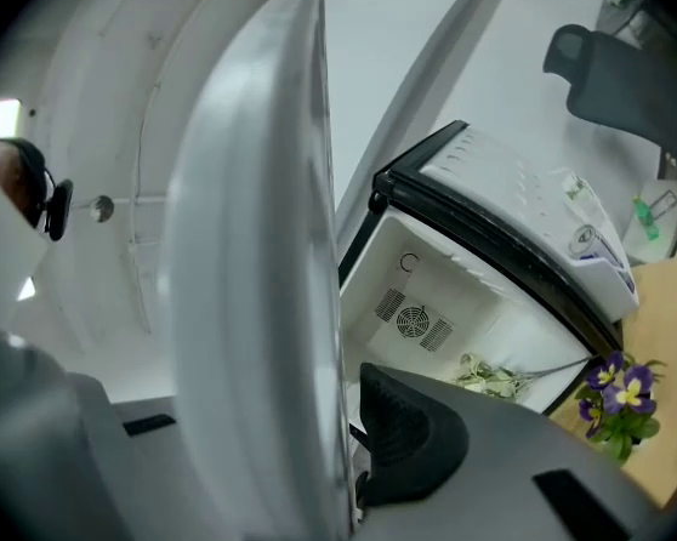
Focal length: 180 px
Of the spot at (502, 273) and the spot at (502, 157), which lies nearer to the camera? the spot at (502, 273)
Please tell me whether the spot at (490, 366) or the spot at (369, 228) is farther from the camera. the spot at (490, 366)
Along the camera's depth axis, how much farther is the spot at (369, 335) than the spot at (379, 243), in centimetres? 22.6 centimeters
